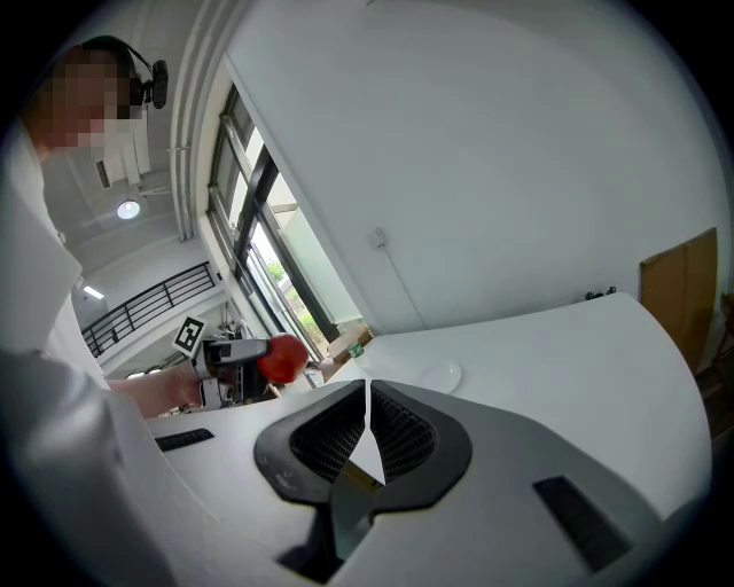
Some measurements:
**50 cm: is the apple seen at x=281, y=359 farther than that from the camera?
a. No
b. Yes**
a

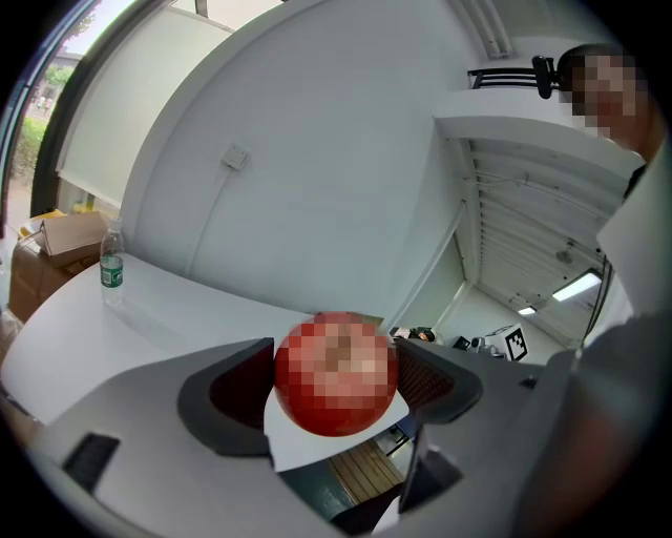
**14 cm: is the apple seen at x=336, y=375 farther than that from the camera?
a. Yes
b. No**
b

